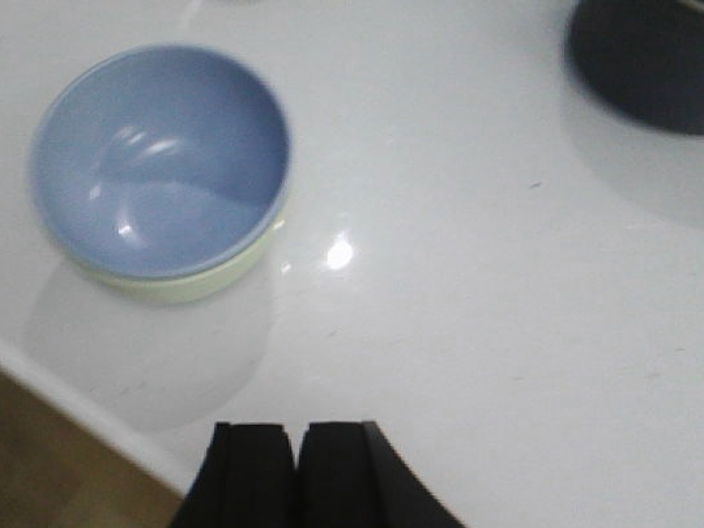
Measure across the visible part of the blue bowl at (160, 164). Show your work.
Physical span ≈ 13.3 cm
Edge pixels: (32, 163), (288, 163)
Span in the image = 288 - 32 = 256 px
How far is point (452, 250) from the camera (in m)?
0.397
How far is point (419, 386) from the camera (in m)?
0.353
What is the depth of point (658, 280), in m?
0.388
